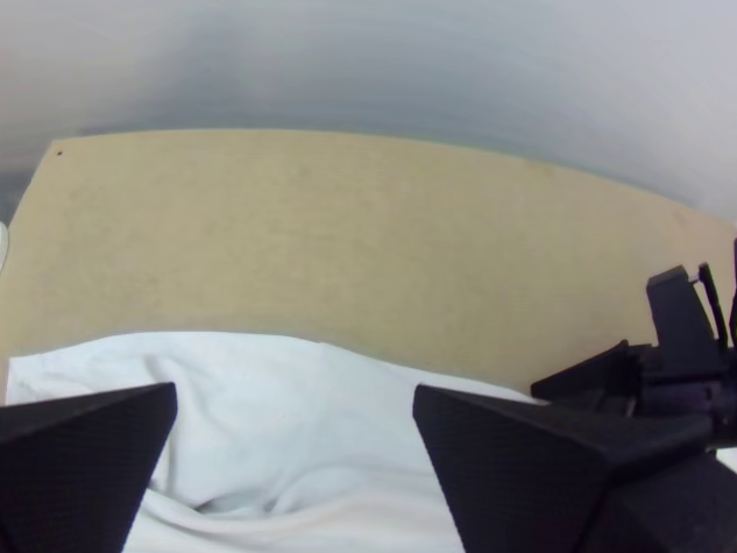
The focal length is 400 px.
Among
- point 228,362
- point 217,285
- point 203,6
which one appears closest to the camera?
point 228,362

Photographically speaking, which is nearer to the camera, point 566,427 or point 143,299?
point 566,427

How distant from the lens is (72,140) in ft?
1.169

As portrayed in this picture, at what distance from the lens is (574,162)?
62.0 centimetres

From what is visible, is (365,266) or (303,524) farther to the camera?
(365,266)

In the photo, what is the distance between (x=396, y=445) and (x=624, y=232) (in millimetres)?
412

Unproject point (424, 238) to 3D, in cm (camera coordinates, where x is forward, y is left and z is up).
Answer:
(36.3, -5.1, 3.5)

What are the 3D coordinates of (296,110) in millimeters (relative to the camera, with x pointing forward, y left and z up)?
(511, 91, 229)

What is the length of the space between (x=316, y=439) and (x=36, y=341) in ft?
0.784

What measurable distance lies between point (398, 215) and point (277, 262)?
122 millimetres

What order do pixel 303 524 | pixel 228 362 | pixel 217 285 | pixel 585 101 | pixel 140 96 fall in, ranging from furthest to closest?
pixel 585 101 > pixel 140 96 > pixel 217 285 > pixel 228 362 > pixel 303 524

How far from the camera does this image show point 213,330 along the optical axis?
0.916 ft

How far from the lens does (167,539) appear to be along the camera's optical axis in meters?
0.158

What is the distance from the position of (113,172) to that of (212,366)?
242mm

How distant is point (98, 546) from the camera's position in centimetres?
5.1

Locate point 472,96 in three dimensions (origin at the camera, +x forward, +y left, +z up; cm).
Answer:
(51.4, -15.4, 25.1)

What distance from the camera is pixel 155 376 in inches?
9.13

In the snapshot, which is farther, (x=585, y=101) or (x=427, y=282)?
(x=585, y=101)

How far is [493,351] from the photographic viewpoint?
1.043ft

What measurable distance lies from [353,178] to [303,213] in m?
0.068

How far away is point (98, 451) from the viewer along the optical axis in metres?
0.057

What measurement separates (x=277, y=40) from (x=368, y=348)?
37.6 centimetres

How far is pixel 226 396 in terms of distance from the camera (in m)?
0.240
